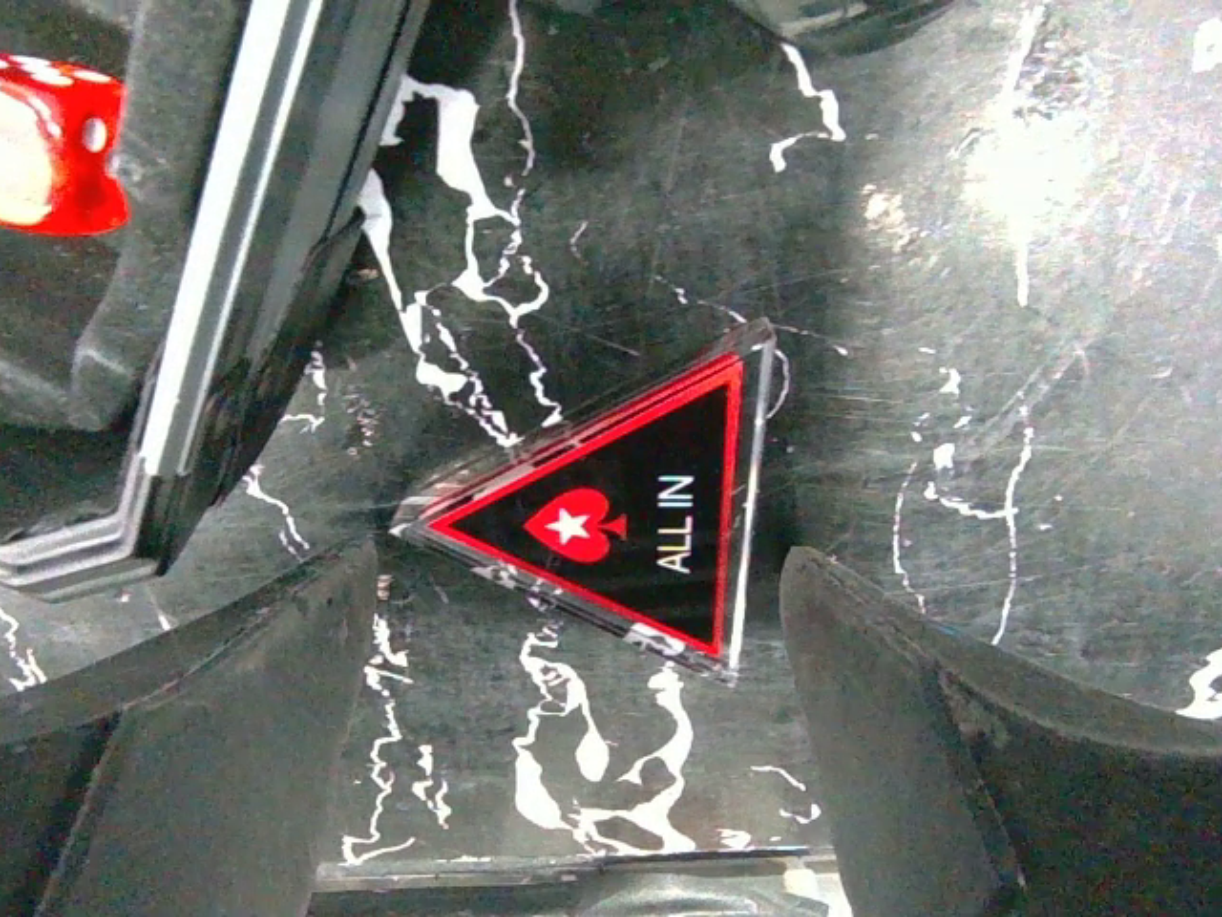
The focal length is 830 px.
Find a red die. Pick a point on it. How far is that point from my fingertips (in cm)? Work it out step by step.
Where the fingertips would meet: pixel (573, 564), depth ≈ 14.9 cm
Red die: pixel (20, 113), depth ≈ 9.3 cm
Forward = object depth - fingertip depth = 9.3 - 14.9 = -5.6 cm
Right of the fingertips ≈ -6.3 cm
Down from the fingertips ≈ -5.8 cm
Total distance = √(forward² + right² + down²) = √((-5.6)² + (-6.3)² + (-5.8)²) = 10.2 cm
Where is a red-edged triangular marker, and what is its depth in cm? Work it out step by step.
Pixel: (604, 524)
Opposite edges: (466, 468), (751, 499)
Size in pixels = √((751 - 466)² + (499 - 468)²) = 287 px
Actual size ≈ 4.9 cm
Distance = focal length × actual size / size in pixels = 830 × 4.9 / 287 = 14.2 cm
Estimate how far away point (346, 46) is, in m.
0.074
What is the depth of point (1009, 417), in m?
0.134
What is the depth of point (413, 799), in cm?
19.0
